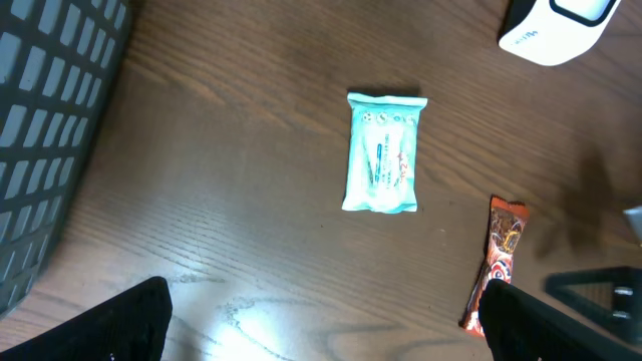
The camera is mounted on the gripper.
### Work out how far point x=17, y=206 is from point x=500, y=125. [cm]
~48.8 cm

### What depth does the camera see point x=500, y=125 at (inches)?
~16.2 in

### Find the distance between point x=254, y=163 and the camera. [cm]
~35.9 cm

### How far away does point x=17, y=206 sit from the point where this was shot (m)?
~0.231 m

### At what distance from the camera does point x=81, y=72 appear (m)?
~0.252 m

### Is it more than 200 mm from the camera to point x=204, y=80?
yep

